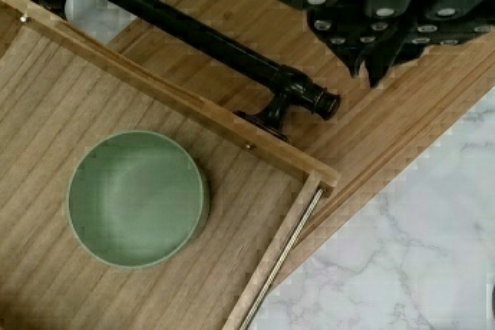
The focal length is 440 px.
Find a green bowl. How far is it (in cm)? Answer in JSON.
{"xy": [137, 197], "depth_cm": 41.5}
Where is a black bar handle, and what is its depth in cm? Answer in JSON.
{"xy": [207, 39], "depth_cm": 37.0}
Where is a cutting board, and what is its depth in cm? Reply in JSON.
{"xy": [429, 101], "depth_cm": 43.0}
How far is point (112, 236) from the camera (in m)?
0.40
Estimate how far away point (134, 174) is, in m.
0.42
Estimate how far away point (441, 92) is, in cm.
43.1
